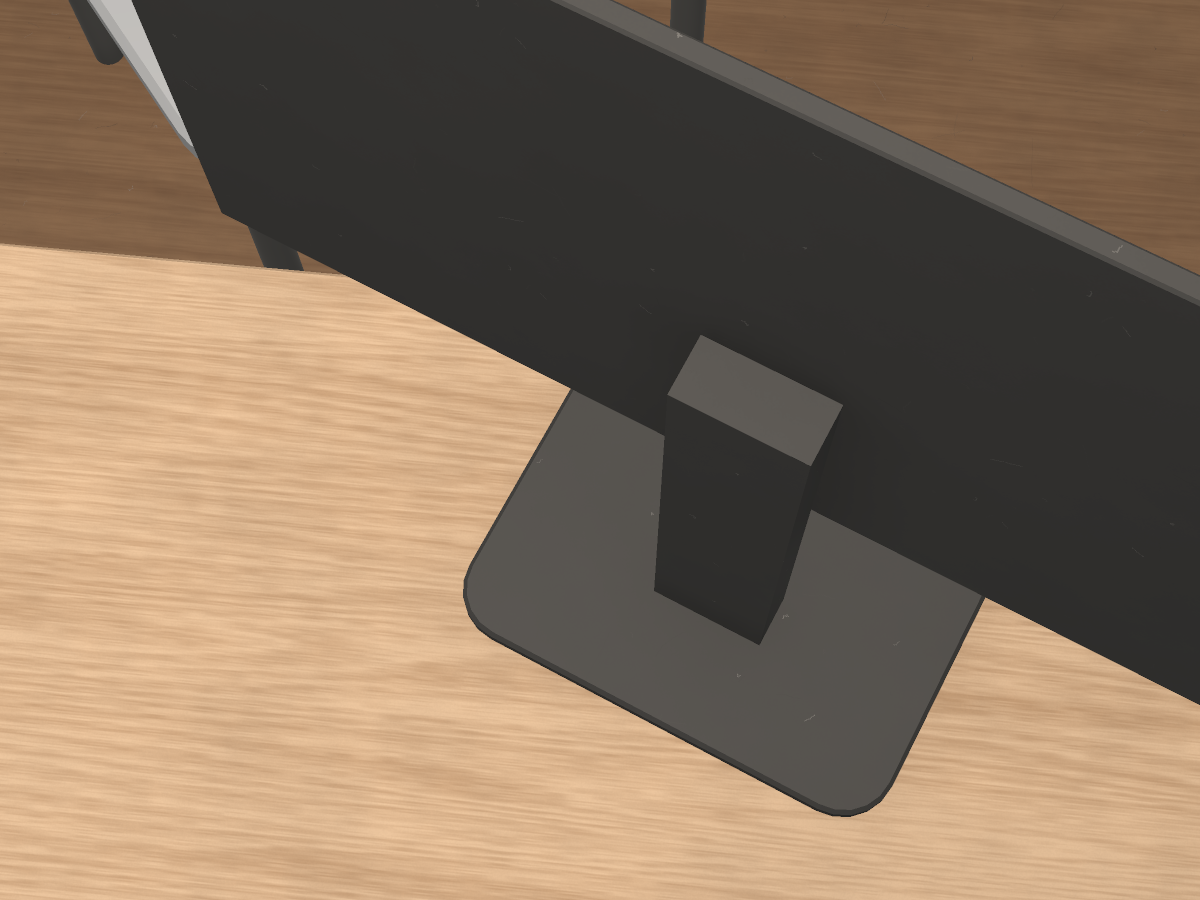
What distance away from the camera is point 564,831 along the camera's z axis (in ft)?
3.12

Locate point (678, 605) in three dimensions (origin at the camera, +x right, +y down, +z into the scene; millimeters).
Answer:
(36, 72, 974)

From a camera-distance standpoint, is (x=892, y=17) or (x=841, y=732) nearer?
(x=841, y=732)

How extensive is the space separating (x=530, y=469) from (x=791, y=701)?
16.5 centimetres

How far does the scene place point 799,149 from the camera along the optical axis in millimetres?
571

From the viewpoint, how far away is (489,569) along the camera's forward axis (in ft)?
3.22

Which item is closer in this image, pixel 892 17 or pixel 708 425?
pixel 708 425

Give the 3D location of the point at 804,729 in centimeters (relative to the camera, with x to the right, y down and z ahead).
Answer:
(9.3, 12.7, 95.6)

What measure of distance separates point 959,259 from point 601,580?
42.5cm

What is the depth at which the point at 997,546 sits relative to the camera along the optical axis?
2.531 ft

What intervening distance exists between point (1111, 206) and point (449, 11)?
1.38m

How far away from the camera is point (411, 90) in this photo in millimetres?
668

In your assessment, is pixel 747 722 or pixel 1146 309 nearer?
pixel 1146 309

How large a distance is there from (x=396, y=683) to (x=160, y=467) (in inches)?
6.20

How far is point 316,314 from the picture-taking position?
3.387ft

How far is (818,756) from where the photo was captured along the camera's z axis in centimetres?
95.2

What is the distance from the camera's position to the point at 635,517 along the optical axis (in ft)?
3.24
